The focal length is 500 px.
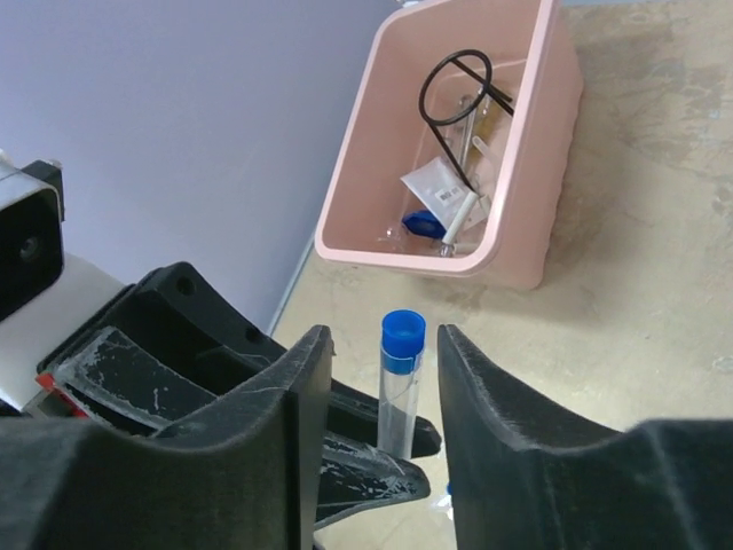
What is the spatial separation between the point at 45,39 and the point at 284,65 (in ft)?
0.938

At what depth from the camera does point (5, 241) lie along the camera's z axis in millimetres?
151

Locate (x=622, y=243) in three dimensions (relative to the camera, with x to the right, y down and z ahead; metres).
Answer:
(0.238, -0.029, 0.451)

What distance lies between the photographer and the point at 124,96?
1.980ft

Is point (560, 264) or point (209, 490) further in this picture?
point (560, 264)

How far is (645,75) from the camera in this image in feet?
1.591

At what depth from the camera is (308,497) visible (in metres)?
0.103

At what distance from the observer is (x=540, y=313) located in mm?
485

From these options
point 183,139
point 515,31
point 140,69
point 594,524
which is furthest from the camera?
point 183,139

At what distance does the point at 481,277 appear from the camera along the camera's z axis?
0.451m

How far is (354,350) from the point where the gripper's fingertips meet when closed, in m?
0.496

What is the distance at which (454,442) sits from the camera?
0.352 feet

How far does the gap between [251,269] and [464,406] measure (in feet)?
2.320

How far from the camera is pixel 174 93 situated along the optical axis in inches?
25.00

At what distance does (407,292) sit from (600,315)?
23.3cm

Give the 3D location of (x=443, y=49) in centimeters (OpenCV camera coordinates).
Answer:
(8.9, -25.6, 56.5)

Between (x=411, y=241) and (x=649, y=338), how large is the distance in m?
0.271

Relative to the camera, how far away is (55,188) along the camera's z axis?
16.6 cm

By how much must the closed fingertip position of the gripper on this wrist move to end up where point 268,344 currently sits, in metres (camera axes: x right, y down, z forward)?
(-0.044, 0.010, 0.048)

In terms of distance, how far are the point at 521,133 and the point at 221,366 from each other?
0.304 meters

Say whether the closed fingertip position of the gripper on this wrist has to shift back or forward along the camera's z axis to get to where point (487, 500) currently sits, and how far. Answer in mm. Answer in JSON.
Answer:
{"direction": "back", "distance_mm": 77}

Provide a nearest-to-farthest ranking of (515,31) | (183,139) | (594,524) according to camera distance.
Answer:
(594,524) < (515,31) < (183,139)

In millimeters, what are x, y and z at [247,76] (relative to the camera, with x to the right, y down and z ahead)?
(-160, -270, 686)

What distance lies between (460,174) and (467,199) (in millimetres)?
42

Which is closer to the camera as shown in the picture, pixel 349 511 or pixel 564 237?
pixel 349 511

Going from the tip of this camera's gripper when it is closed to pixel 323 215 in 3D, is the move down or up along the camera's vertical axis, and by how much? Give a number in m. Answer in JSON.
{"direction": "up", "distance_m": 0.079}
